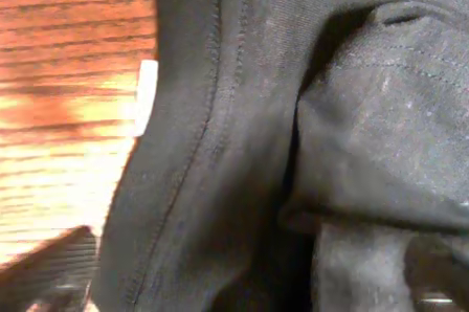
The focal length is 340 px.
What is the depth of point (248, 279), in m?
0.148
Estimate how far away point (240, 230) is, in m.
0.138
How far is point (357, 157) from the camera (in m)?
0.135
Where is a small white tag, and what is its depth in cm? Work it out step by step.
Pixel: (148, 92)
Endpoints: (139, 136), (150, 60)
Apparent size = √((150 - 139)² + (136 - 60)²) = 77 px
True size ≈ 2.7 cm
Depth = focal length · true size / apparent size = 340 · 2.7 / 77 = 11.9 cm
